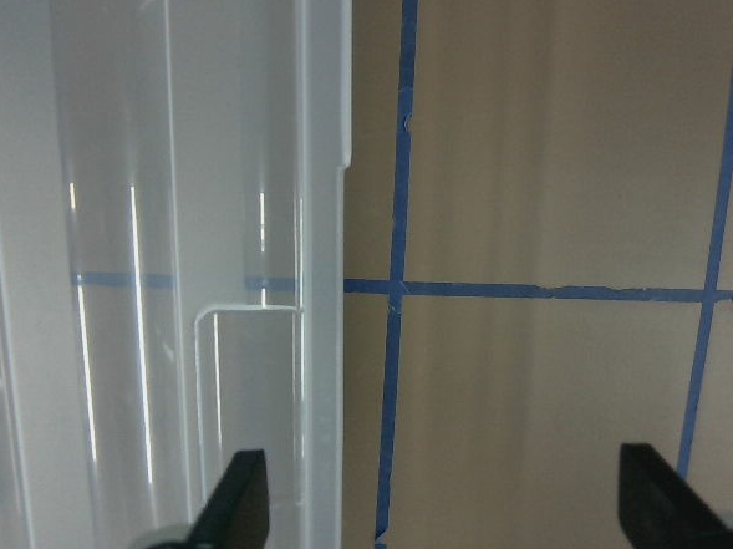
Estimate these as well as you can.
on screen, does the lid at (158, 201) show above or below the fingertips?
Above.
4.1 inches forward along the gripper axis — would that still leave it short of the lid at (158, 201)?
Yes.
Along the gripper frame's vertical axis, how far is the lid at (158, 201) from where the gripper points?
2.6 inches up.
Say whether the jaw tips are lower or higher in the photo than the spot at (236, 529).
Higher.
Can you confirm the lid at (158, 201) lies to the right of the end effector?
No.
